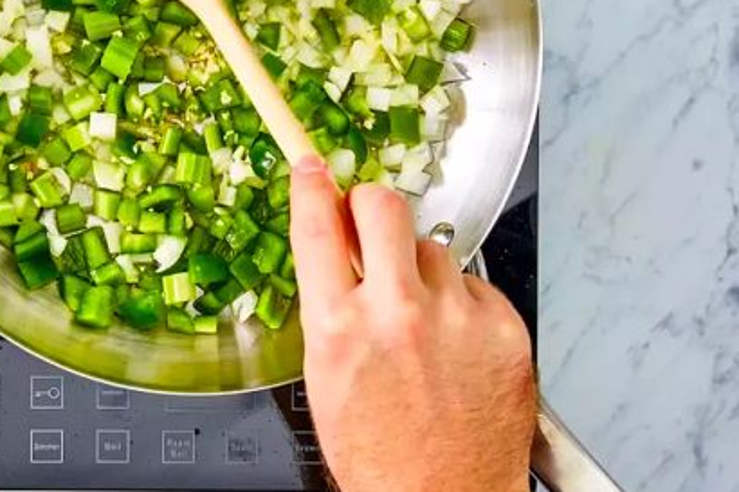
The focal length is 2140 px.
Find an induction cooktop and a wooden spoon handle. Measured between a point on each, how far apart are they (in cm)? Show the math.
Induction cooktop: pixel (85, 424), depth ≈ 96.6 cm
Wooden spoon handle: pixel (256, 83), depth ≈ 90.5 cm
Difference across the image ≈ 17.0 cm
Depth difference = 96.6 - 90.5 = 6.1 cm
Straight-line distance = √(difference across the image² + depth difference²) = √(17.0² + 6.1²) = 18.1 cm
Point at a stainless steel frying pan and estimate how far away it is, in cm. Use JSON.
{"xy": [471, 136], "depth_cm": 96.5}
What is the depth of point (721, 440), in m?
1.057
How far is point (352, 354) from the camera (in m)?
0.839
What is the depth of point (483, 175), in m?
0.951
